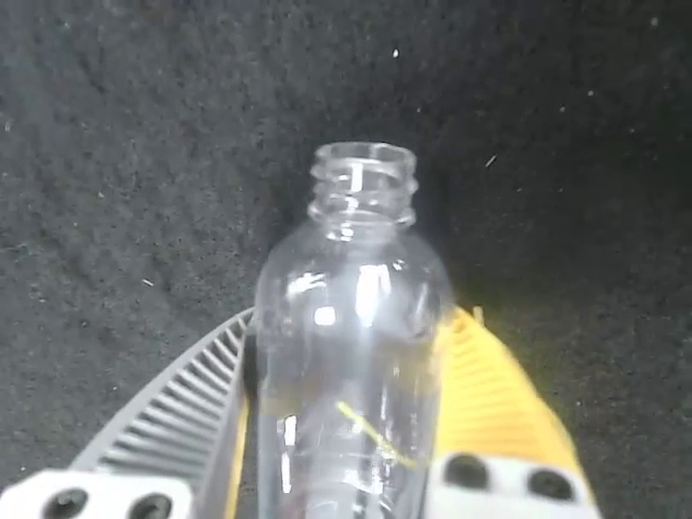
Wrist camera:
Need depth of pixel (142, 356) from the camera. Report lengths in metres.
Depth: 0.153 m.
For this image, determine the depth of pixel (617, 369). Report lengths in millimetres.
I'd estimate 131 mm.
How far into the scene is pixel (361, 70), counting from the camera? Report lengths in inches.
4.4 in, roughly.
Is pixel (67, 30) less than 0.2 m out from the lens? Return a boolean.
True
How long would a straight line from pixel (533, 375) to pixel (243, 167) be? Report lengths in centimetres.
Estimated: 9.7 cm.
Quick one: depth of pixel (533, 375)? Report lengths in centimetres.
13.6 cm or so.
